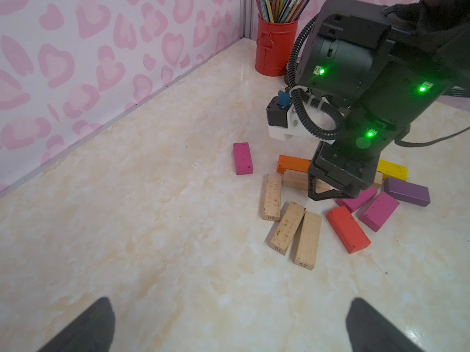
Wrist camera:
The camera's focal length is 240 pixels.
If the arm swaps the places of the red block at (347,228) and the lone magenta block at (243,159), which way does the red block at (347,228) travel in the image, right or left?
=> left
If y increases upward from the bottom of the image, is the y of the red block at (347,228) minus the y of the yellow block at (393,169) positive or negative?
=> negative
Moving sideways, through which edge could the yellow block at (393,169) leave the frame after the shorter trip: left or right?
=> right
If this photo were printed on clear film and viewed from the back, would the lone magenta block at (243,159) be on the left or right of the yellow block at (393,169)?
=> right
